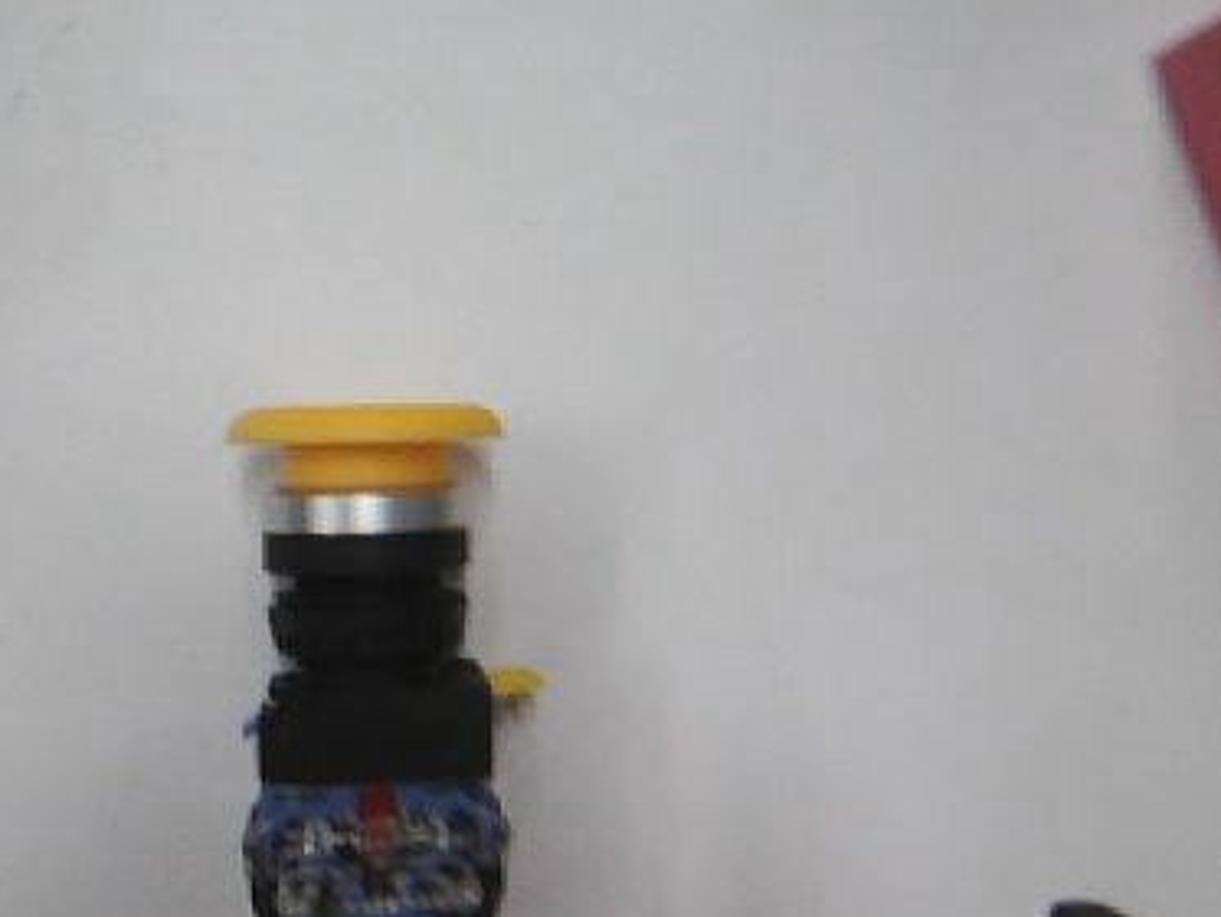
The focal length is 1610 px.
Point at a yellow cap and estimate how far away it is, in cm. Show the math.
Location: (338, 447)
Opposite edges: (365, 404), (368, 489)
Size in pixels = √((368 − 365)² + (489 − 404)²) = 85 px
Physical size ≈ 1.1 cm
Distance from the camera = focal length × physical size / size in pixels = 1610 × 1.1 / 85 = 20.8 cm
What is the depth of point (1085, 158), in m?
0.250
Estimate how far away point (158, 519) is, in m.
0.238
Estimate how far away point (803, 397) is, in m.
0.248
